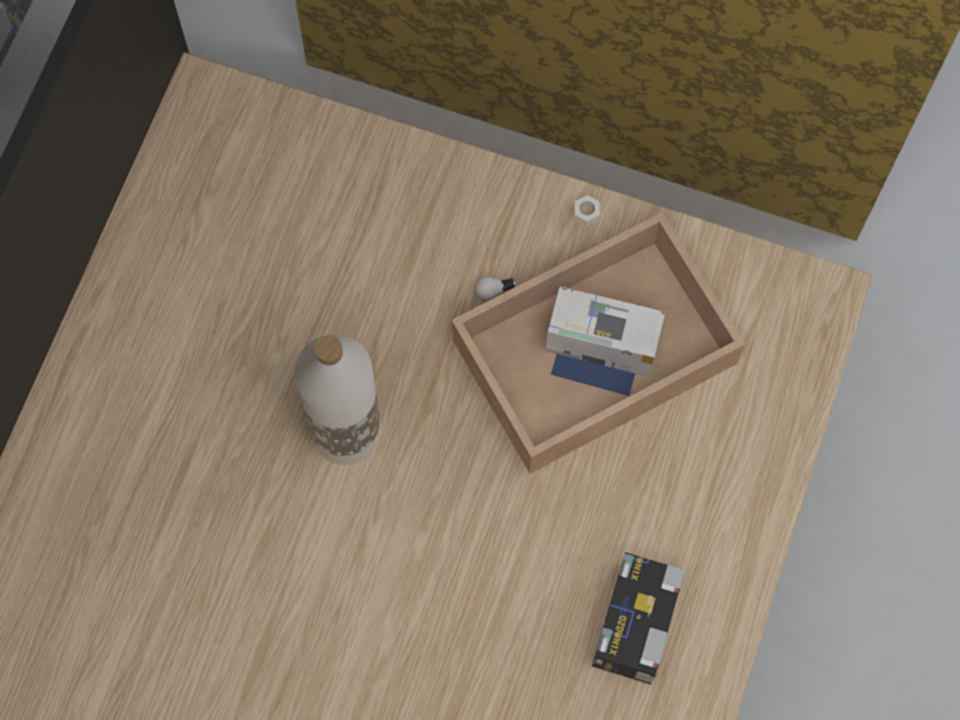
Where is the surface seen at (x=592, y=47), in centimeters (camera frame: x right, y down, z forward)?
(17.0, -47.3, 293.0)

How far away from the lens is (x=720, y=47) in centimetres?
279.9

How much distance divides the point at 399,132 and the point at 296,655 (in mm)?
700

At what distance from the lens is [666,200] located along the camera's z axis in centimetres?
325.3

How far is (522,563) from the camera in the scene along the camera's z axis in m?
2.355

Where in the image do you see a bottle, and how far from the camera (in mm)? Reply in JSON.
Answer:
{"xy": [339, 398], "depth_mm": 2166}

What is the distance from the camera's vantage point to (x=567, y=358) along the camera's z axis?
2436 millimetres

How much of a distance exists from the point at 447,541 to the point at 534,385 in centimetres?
22.7

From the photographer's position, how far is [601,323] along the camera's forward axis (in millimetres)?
2374

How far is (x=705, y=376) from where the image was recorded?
241.2 centimetres

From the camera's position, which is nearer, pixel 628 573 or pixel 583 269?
pixel 628 573

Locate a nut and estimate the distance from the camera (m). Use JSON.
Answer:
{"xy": [588, 203], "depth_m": 2.501}

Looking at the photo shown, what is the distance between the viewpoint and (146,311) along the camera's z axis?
8.072ft

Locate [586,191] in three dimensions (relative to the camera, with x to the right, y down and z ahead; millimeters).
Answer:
(139, -219, 2517)

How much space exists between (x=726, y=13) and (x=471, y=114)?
687 mm

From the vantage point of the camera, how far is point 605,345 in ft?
7.760

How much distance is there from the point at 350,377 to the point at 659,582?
449mm
